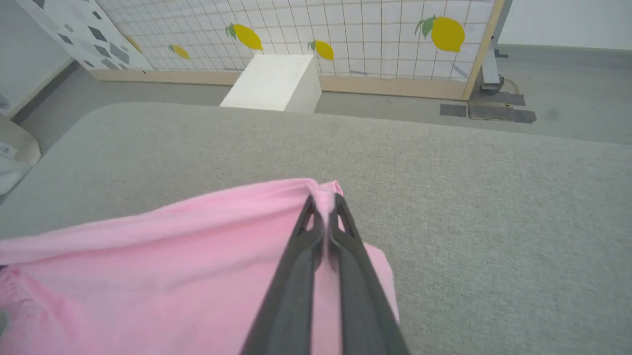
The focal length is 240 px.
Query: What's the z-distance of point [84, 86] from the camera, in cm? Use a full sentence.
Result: The camera is separated from point [84, 86] by 135.2 centimetres.
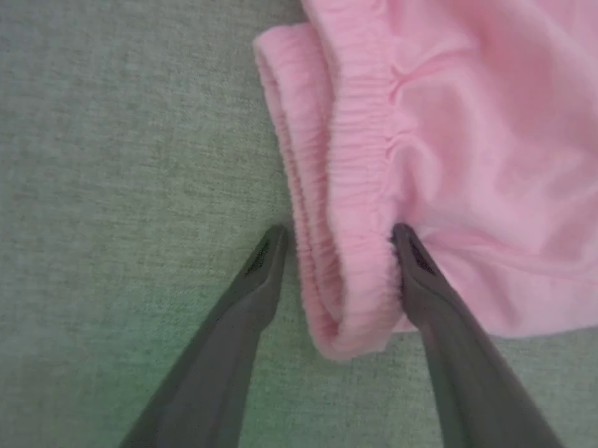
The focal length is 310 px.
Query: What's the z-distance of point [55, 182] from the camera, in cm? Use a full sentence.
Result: The camera is separated from point [55, 182] by 9.7 centimetres.
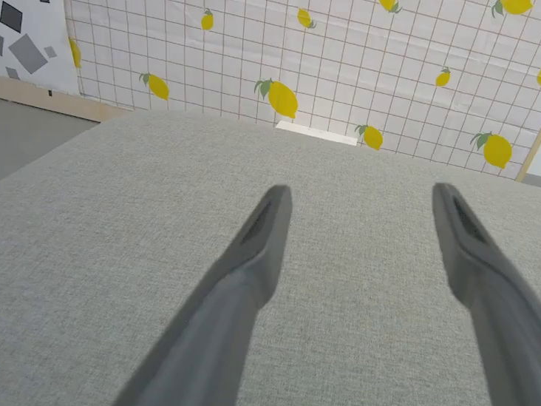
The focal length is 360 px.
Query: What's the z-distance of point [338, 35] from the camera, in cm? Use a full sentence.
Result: The camera is separated from point [338, 35] by 82.2 centimetres.
